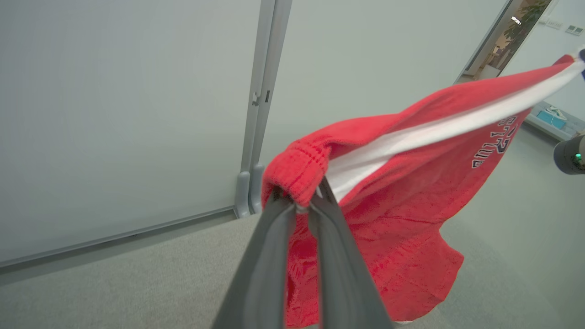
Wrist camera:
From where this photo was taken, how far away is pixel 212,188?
Somewhere near 70.3 centimetres.

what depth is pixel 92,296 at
I'd say 25.1 centimetres.

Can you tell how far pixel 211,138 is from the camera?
Close to 56.7 centimetres.

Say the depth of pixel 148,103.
Somewhere near 43.2 centimetres.

